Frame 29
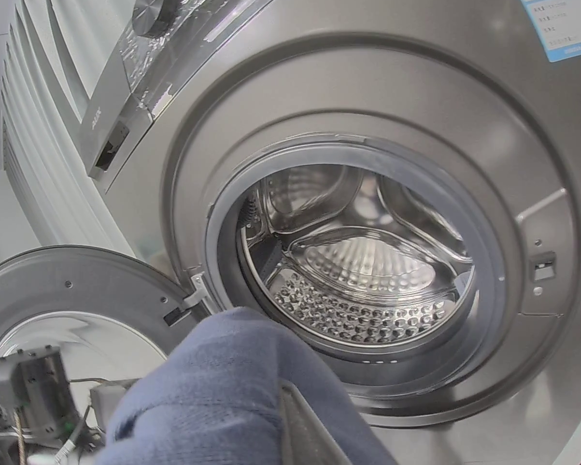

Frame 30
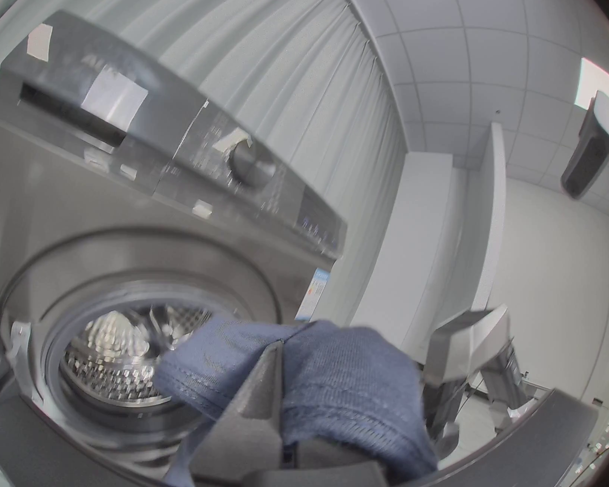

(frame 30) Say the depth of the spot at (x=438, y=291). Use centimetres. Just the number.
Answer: 213.5
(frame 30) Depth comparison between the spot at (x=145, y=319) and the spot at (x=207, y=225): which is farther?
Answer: spot at (x=145, y=319)
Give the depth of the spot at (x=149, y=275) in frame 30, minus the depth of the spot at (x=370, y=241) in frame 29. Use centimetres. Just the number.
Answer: -36.1
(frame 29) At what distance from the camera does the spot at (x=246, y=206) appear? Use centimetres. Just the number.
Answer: 31.2
